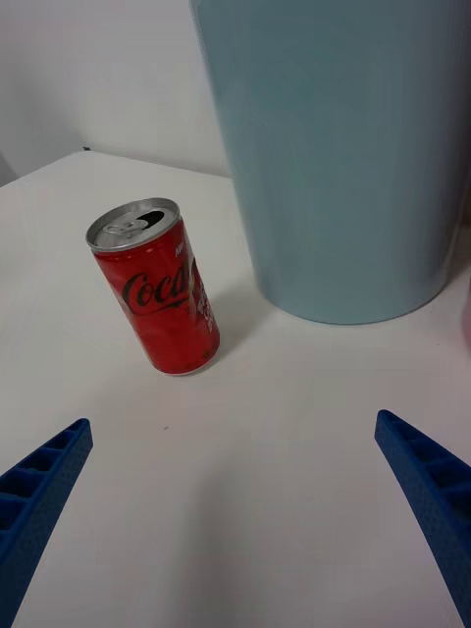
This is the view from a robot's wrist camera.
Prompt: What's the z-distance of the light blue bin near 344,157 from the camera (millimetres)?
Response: 183 mm

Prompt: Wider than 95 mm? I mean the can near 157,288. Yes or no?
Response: No

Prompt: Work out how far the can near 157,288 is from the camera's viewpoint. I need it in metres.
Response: 0.208 m

